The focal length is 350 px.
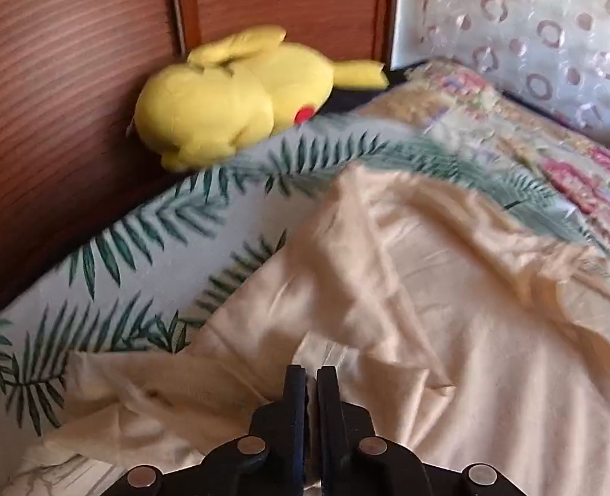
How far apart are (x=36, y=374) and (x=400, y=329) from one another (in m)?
0.200

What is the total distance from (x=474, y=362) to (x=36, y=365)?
23.6 centimetres

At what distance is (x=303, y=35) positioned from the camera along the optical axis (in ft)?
2.705

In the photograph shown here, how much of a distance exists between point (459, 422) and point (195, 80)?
1.925 feet

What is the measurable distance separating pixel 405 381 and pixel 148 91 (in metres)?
0.592

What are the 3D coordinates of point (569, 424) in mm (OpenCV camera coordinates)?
(130, 82, 121)

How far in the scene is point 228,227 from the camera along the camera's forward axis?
0.714 ft

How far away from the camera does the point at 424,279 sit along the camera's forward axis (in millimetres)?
188

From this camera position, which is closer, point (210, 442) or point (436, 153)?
point (210, 442)

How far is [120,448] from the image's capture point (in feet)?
0.378

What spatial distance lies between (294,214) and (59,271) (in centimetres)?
16.5

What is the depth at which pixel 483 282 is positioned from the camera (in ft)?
0.611

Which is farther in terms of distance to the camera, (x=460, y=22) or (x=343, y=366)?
(x=460, y=22)

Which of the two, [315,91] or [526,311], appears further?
[315,91]

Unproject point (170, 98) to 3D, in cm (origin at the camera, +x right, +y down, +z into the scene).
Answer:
(-21.1, -24.1, 50.0)

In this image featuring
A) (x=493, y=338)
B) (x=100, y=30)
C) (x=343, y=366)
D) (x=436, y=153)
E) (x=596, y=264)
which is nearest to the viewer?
(x=343, y=366)

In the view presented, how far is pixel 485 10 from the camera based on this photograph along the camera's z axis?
136.3 centimetres

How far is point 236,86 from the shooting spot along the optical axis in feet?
1.829

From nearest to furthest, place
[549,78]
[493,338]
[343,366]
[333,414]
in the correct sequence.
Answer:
[333,414], [343,366], [493,338], [549,78]

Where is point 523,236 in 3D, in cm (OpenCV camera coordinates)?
(14.6, -1.2, 20.6)

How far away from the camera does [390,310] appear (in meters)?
0.168

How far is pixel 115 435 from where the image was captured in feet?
0.388

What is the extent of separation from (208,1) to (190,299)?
70.4 centimetres
